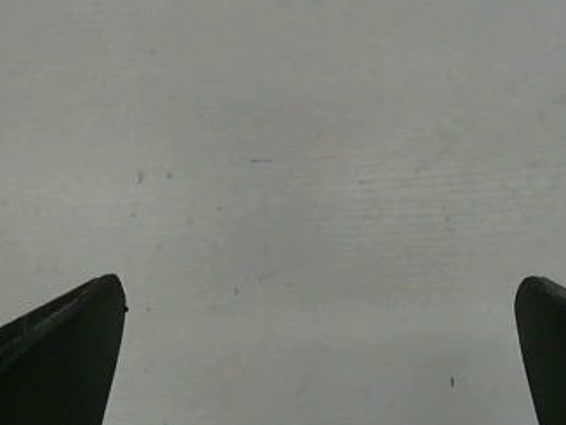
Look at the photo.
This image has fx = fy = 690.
viewer distance to the surface at (226, 266) ... 34.6 cm
the surface at (554, 422) camera distance ... 12.3 cm
range to the surface at (462, 115) ... 33.1 cm
the surface at (448, 170) distance to camera ... 33.0 cm
the surface at (554, 422) → the surface at (492, 342) length ... 20.3 cm
estimated depth of the surface at (236, 370) ... 34.0 cm
the surface at (228, 33) distance from viewpoint ... 35.6 cm
